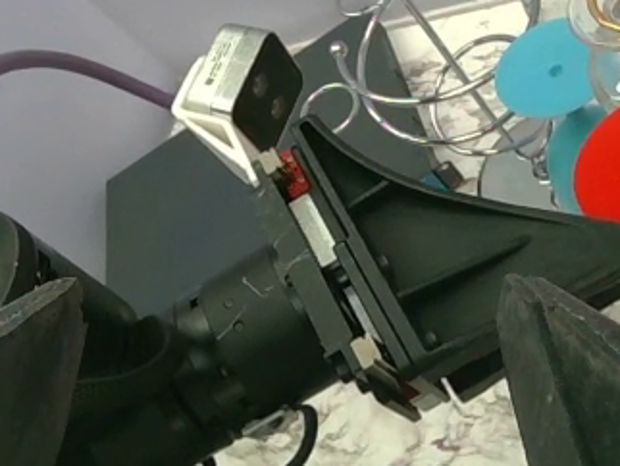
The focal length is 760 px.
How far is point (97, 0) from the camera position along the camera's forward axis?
3.522 ft

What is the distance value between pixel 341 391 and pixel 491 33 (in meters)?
0.428

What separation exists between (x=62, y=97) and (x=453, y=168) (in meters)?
0.574

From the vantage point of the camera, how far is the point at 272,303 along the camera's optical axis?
25.4 cm

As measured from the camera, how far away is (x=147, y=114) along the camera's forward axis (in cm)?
115.1

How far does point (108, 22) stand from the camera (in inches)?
43.37

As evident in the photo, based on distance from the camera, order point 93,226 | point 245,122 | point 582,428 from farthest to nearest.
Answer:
point 93,226, point 245,122, point 582,428

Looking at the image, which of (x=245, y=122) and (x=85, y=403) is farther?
(x=245, y=122)

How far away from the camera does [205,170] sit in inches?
37.24

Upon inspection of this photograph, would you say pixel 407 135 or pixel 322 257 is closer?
pixel 322 257

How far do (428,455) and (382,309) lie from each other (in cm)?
46.1

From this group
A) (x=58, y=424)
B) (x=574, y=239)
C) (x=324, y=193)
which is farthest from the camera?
(x=324, y=193)

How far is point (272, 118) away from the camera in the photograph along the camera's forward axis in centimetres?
30.7

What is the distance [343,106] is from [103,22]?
44.8 centimetres

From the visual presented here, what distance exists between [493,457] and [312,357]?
1.376 feet

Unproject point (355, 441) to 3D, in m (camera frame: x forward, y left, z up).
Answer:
(0.700, -0.042, -0.191)

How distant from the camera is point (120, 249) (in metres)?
0.973

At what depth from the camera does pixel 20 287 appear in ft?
0.689

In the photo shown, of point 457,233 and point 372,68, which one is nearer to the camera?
point 457,233

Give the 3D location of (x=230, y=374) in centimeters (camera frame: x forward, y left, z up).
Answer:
(25.6, 2.7, -4.7)

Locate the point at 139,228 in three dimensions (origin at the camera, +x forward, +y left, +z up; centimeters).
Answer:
(96.8, 21.7, 0.7)

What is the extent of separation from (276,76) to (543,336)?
205 millimetres

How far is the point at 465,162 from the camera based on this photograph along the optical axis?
2.537 feet
